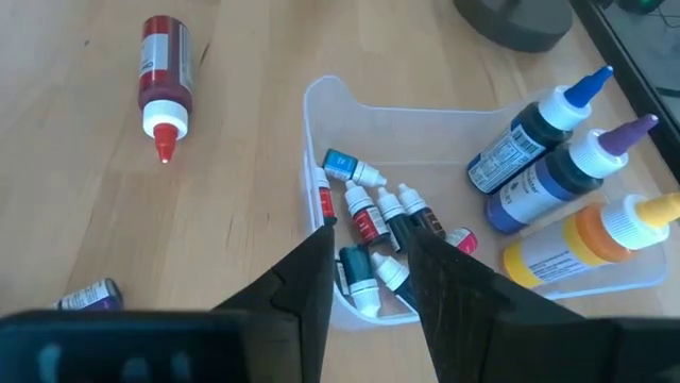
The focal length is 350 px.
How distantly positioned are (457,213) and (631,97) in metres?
0.319

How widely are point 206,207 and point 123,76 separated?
0.134 metres

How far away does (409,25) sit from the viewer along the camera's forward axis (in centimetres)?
38.9

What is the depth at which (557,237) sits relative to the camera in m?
0.214

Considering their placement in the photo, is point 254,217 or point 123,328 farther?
point 254,217

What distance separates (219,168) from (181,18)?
0.550 ft

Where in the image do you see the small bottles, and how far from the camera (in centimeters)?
[376,218], 23.3 centimeters

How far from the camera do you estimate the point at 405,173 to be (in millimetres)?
282

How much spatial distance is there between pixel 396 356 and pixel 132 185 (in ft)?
0.662

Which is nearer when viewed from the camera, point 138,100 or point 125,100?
point 138,100

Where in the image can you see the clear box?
[319, 117]

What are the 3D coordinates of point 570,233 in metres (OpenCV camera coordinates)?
(0.138, 0.024, 0.204)

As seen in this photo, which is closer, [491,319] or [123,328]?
[123,328]

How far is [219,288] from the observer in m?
0.206

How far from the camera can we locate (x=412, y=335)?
218mm

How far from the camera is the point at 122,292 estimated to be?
193 mm

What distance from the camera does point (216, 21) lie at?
32.0 centimetres

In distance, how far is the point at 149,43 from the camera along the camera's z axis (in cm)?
24.7

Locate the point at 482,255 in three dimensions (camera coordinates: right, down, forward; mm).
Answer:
(109, 48, 260)
